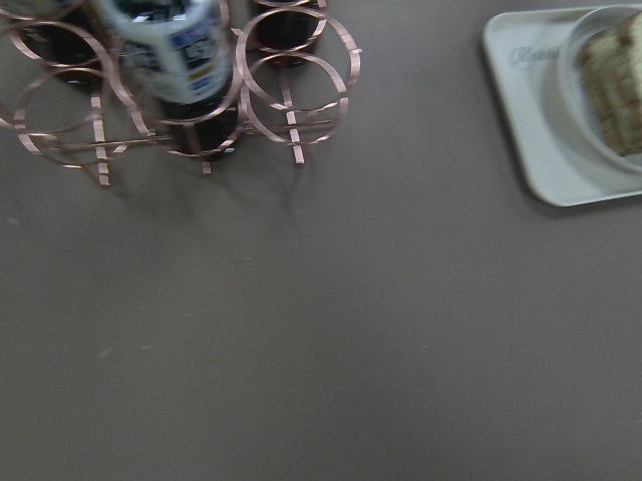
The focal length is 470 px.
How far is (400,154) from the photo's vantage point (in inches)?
17.56

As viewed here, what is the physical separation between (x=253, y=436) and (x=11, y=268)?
261 millimetres

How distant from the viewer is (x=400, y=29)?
0.471 m

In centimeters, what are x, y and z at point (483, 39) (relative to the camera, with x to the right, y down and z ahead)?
(16.4, -20.7, 47.4)

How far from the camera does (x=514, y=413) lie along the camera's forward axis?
40.3cm

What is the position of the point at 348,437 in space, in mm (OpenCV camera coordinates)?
(23, 165, 396)

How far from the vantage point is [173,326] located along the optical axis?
1.342 ft

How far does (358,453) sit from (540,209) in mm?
276

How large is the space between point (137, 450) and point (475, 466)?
0.934 feet

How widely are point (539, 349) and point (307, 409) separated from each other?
21.2 centimetres

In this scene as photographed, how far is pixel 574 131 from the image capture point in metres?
0.457

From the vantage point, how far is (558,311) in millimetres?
422

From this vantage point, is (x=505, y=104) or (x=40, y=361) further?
(x=505, y=104)

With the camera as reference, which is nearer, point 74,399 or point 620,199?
point 74,399

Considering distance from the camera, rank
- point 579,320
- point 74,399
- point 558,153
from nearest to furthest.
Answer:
point 74,399 → point 579,320 → point 558,153

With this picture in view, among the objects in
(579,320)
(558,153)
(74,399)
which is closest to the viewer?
(74,399)

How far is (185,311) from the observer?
0.412m

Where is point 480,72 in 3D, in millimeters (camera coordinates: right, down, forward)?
(159, -170, 465)

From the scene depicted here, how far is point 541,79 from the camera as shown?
466mm

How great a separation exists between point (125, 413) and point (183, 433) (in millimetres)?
52

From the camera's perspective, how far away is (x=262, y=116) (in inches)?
17.42

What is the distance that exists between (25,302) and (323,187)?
283mm
